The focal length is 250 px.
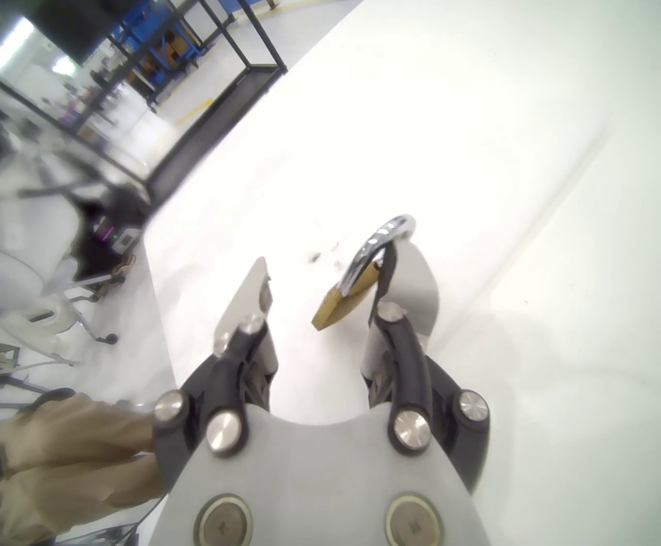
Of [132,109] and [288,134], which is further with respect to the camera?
[132,109]

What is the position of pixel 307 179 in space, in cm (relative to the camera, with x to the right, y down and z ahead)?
(-1.8, -8.7, 25.5)

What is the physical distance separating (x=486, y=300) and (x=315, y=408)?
12.3 cm

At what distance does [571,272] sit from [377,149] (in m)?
0.170

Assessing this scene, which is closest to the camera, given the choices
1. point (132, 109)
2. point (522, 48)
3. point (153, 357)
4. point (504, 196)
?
point (504, 196)

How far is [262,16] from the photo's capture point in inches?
124.22

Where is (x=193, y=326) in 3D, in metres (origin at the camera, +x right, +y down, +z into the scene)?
(-0.131, 0.062, 0.247)

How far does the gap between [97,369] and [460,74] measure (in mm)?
2052

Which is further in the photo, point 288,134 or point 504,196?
point 288,134

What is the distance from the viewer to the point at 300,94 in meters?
0.346

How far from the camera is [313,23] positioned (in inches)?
88.08

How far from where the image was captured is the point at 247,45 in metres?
2.515

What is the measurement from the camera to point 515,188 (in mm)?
152

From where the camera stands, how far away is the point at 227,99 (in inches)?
41.11

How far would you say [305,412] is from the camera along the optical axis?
16.0cm

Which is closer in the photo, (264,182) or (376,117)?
(376,117)

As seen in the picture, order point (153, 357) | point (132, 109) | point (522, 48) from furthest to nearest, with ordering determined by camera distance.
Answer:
point (132, 109)
point (153, 357)
point (522, 48)

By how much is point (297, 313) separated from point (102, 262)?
2.058 m

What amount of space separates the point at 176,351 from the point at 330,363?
173 millimetres

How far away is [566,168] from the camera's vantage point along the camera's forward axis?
142mm

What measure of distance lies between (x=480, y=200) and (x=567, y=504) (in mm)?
160

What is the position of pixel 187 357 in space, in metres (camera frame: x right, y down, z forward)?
(-0.130, 0.088, 0.233)

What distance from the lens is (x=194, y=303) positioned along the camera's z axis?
26.1 cm
